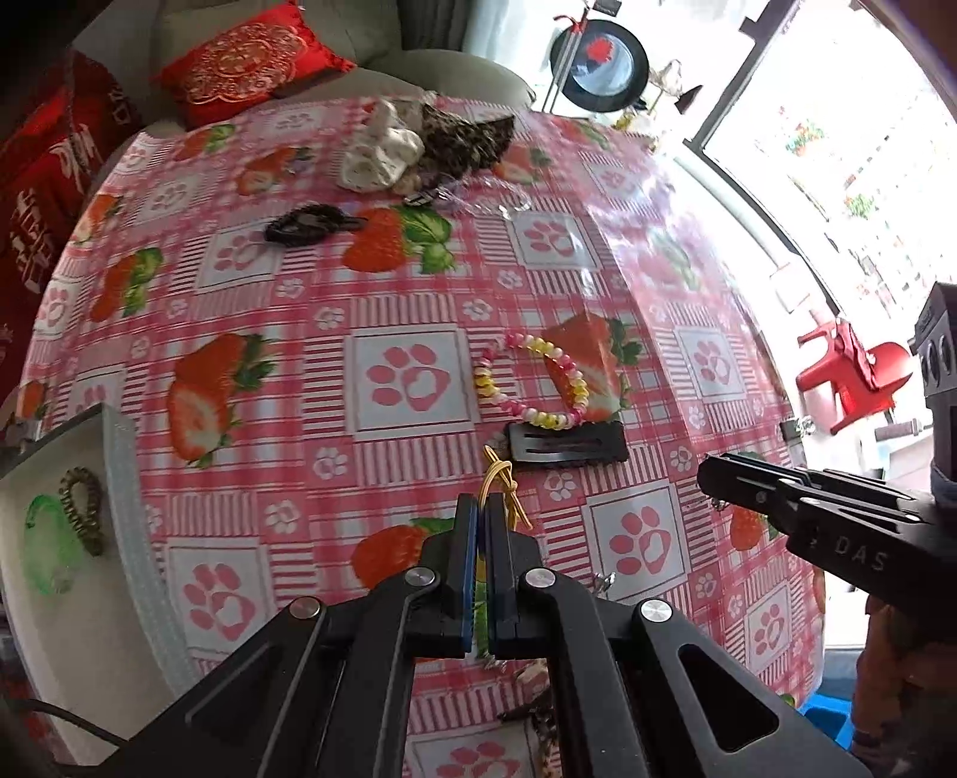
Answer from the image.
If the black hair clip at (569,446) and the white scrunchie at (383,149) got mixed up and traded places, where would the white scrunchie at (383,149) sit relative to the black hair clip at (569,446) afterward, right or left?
right
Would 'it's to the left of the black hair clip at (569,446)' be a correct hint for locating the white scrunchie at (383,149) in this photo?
yes
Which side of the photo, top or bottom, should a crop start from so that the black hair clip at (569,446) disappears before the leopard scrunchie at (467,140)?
bottom
